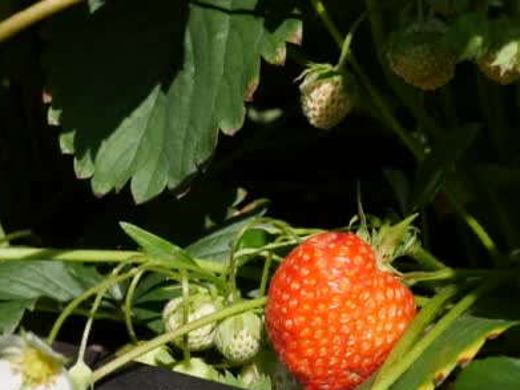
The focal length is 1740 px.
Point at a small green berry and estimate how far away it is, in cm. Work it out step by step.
Pixel: (326, 95)
Opposite edges: (325, 64), (327, 128)
Apparent size = √((327 − 325)² + (128 − 64)²) = 64 px
Physical size ≈ 1.5 cm
Distance = focal length × physical size / apparent size = 1740 × 1.5 / 64 = 40.8 cm
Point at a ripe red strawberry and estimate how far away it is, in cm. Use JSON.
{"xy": [335, 312], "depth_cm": 38.5}
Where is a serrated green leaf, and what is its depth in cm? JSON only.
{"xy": [432, 365], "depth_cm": 36.7}
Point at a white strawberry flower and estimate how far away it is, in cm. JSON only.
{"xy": [27, 377], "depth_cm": 37.1}
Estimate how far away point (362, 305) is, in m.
0.386
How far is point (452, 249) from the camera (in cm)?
51.9
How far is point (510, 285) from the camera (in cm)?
41.9
